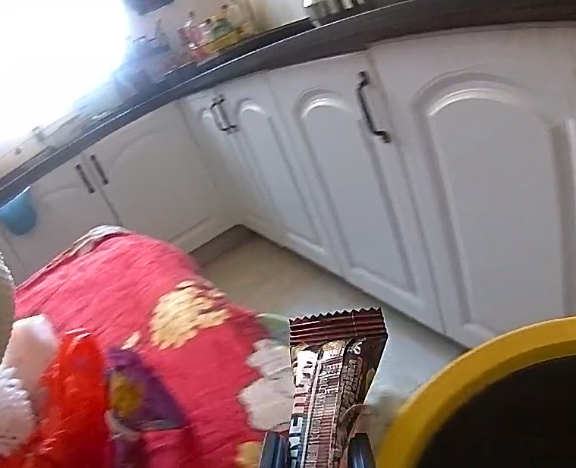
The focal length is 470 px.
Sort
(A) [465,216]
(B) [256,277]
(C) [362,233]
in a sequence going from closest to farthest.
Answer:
(A) [465,216], (C) [362,233], (B) [256,277]

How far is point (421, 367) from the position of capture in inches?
38.15

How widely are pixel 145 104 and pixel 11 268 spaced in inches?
31.49

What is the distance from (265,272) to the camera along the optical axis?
1656mm

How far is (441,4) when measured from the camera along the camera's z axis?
18.94 inches

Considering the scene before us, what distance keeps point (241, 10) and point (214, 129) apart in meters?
0.80

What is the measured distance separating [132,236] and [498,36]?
0.55 metres

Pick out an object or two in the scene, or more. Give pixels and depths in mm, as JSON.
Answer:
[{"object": "purple wrapper", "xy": [134, 405], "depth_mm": 236}, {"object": "brown snack bar wrapper", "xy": [332, 413], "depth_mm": 111}]

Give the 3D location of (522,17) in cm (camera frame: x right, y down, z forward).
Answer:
(23.4, -24.1, 40.7)

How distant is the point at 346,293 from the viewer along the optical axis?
133.0 cm

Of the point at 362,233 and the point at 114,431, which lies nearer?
the point at 114,431

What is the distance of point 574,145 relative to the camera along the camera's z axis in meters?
0.44

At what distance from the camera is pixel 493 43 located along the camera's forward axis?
47.0 centimetres

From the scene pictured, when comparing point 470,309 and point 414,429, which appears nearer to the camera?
point 414,429

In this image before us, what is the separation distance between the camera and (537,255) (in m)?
0.57

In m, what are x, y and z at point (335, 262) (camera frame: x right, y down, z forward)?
(0.127, 0.077, 1.257)

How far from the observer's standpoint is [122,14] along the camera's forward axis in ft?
6.70

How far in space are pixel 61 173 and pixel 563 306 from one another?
1.65 metres
